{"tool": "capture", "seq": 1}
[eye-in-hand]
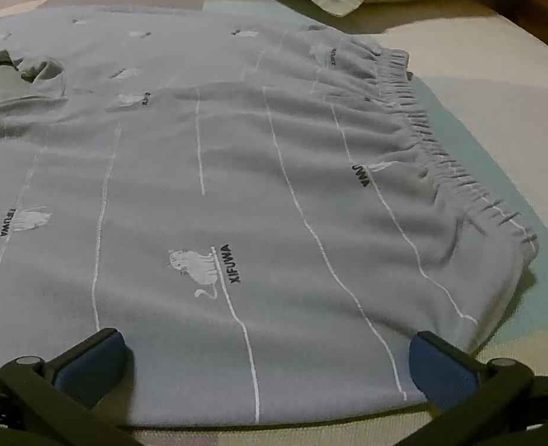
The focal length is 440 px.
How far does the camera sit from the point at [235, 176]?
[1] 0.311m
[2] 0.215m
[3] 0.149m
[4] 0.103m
[2]
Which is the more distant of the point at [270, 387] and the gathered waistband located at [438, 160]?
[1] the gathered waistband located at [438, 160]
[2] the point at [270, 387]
[1]
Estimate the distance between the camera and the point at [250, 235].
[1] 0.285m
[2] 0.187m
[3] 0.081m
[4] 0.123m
[2]
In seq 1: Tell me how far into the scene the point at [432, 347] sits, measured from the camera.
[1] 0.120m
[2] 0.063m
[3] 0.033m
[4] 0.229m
[1]
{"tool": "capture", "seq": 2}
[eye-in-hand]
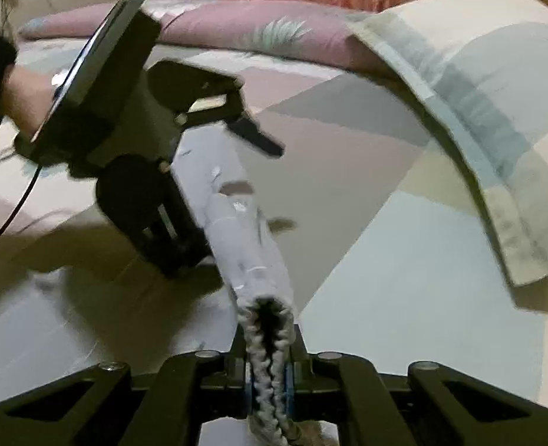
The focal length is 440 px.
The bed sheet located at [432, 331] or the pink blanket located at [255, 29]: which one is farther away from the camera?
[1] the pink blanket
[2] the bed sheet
[1]
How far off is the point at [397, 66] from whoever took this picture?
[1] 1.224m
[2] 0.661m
[2]
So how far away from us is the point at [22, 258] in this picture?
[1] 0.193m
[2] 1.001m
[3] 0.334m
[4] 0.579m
[3]
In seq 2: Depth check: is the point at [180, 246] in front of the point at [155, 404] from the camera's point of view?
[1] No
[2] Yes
[1]
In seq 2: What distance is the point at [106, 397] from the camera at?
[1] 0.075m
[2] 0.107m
[1]
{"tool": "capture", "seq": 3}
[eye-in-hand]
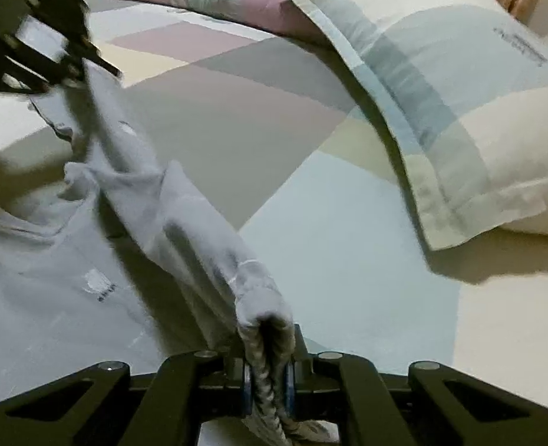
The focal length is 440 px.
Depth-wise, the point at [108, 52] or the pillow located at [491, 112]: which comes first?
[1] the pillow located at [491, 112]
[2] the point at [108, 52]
[1]
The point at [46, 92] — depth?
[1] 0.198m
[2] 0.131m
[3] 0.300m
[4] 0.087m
[3]
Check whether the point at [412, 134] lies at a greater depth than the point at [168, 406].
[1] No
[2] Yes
[2]
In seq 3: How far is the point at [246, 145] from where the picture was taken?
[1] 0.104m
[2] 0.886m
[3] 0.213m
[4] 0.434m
[4]
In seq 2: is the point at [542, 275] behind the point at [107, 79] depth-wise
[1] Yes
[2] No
[1]
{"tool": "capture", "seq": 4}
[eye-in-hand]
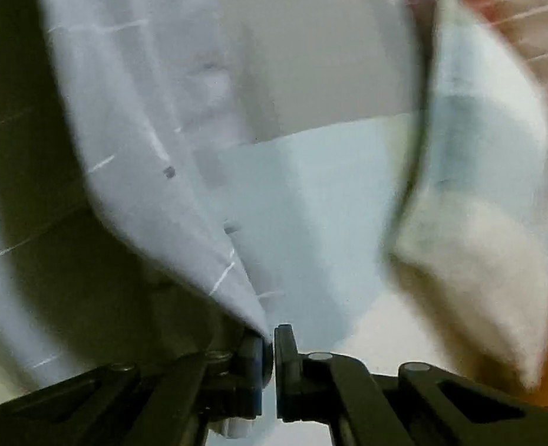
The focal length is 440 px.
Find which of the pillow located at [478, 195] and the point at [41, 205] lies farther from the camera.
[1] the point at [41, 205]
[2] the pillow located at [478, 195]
[2]
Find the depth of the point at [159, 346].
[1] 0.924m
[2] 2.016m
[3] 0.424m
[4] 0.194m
[4]
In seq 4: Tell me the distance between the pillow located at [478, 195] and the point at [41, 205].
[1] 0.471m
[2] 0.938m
[1]
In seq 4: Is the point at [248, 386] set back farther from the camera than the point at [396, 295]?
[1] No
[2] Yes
[1]
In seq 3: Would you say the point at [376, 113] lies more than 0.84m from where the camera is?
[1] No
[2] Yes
[1]
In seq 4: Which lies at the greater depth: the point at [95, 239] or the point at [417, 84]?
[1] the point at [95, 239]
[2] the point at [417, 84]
[2]
